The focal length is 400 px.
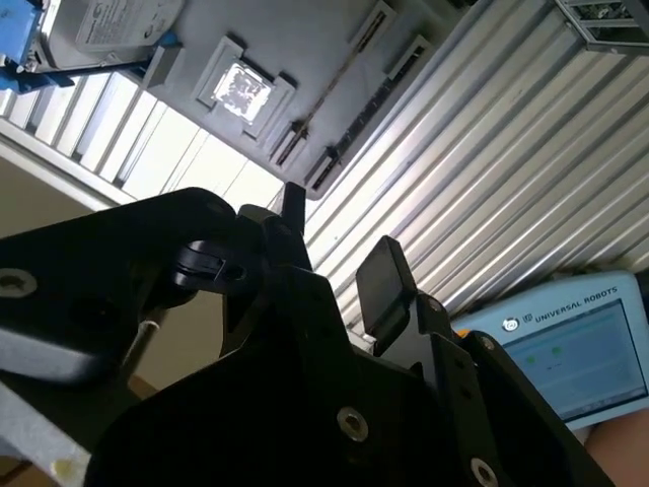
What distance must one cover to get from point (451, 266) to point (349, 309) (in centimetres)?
11.8

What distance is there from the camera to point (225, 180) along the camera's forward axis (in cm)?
36.5

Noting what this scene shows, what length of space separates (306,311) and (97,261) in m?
0.041

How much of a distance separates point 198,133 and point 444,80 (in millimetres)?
211

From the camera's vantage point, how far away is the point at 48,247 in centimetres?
7.2

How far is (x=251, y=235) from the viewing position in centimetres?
10.7

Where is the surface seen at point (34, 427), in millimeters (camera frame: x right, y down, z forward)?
(-42, 27, 58)

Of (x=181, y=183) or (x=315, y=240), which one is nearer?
(x=181, y=183)

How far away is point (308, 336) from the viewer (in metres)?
0.078

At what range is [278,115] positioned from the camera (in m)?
0.326

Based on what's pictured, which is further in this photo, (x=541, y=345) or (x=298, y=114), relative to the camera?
(x=541, y=345)

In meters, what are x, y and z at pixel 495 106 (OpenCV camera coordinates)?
(0.144, -0.115, 0.334)

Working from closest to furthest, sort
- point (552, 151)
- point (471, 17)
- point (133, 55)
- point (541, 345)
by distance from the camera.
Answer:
point (133, 55) < point (471, 17) < point (552, 151) < point (541, 345)

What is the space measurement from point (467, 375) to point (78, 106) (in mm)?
370

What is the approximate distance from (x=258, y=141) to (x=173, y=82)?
7.9 centimetres

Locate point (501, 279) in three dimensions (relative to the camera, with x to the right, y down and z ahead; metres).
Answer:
(0.187, 0.039, 0.420)

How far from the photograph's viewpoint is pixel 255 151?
342 mm

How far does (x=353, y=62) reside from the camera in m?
0.309

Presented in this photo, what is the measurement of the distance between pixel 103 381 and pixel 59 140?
0.361 metres

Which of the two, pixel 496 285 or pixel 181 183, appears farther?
pixel 496 285

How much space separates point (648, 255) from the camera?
0.406 m

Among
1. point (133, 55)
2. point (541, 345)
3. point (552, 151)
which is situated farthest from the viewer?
point (541, 345)

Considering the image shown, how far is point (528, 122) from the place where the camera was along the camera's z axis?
34.1 cm
